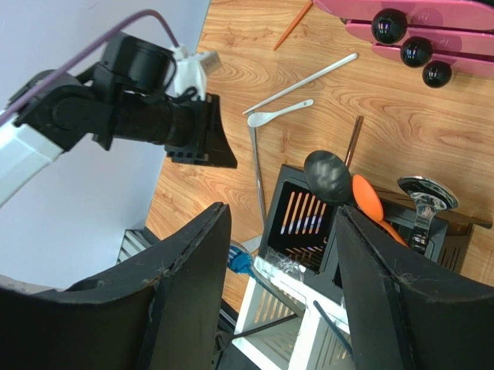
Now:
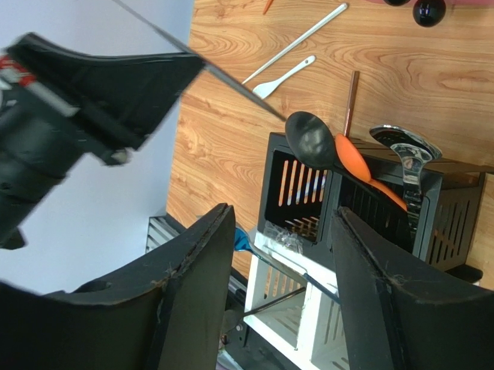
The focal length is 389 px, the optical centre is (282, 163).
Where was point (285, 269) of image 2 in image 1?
[283, 295]
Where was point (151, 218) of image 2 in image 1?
[127, 231]
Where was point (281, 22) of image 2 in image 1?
[291, 60]
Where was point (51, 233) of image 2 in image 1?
[23, 235]
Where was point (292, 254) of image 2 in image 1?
[292, 282]
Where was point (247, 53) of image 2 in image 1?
[253, 83]
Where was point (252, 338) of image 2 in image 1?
[224, 362]
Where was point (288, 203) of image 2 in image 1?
[291, 232]
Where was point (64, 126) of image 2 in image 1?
moved
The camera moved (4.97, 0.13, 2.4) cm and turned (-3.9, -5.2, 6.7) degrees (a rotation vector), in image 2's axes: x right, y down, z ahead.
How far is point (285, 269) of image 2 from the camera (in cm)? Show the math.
Match in image 1: (283, 295)
Lens distortion: small
With the camera's turn undone = (283, 295) rotated by (3.9, 5.2, -6.7) degrees = (332, 264)
Parallax in x = 332 - 285 = 47 px
Pixels from centre = 332 - 282 = 50 px
Depth = (focal length · move right - pixels from centre · move ahead) / parallax = (389 · 4.97 - 50 · 2.4) / 47 = (1933.33 - 120) / 47 = 1813.33 / 47 = 38.6 cm
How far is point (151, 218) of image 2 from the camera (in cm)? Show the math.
Match in image 1: (127, 231)
Lens distortion: small
With the camera's turn undone = (127, 231) rotated by (3.9, 5.2, -6.7) degrees = (175, 217)
Parallax in x = 175 - 151 = 24 px
Pixels from centre = 175 - 282 = -107 px
Depth = (focal length · move right - pixels from centre · move ahead) / parallax = (389 · 4.97 - (-107) · 2.4) / 24 = (1933.33 - (-256.8)) / 24 = 2190.13 / 24 = 91.3 cm
